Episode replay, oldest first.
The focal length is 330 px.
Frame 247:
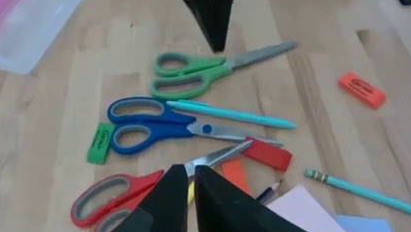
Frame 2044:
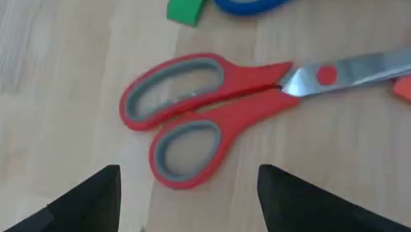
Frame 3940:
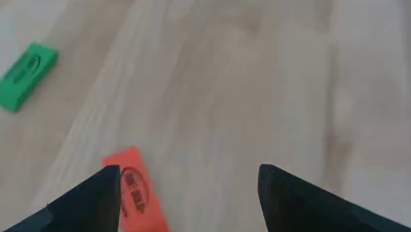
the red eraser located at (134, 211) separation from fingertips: 6 cm
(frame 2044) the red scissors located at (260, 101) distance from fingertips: 8 cm
